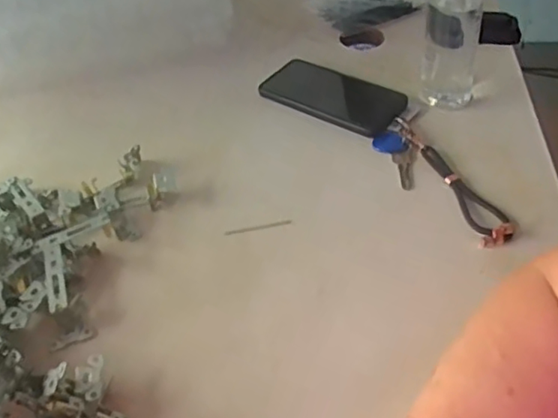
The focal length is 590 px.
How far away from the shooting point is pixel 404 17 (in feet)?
2.632

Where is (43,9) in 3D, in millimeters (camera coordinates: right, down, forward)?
(-259, -222, 657)

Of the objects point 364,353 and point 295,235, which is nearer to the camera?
point 364,353

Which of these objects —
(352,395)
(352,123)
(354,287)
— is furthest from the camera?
(352,123)

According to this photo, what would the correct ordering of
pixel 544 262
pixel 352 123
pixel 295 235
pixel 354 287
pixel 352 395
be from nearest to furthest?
pixel 544 262, pixel 352 395, pixel 354 287, pixel 295 235, pixel 352 123

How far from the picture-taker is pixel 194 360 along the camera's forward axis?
18.16 inches

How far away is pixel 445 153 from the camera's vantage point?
1.943 ft

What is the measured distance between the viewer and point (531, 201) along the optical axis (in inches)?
20.86

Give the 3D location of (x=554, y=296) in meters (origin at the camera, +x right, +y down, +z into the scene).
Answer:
(0.176, 0.055, 0.371)

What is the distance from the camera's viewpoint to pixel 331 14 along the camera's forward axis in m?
0.822

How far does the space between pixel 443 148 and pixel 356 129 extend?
9.5cm

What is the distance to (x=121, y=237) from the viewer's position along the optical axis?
563mm

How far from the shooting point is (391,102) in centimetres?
63.8

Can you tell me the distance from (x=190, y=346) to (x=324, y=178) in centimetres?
21.2

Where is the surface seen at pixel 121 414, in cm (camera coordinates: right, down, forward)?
(-10.9, 14.2, 43.5)

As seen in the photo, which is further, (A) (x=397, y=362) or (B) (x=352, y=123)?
(B) (x=352, y=123)

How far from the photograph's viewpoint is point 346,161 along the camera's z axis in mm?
607

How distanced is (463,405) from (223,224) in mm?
284

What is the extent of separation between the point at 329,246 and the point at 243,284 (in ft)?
0.273

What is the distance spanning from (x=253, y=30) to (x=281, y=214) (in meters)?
0.361

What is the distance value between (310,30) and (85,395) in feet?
1.843

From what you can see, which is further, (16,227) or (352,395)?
(16,227)

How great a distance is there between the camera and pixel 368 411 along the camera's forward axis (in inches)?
16.77
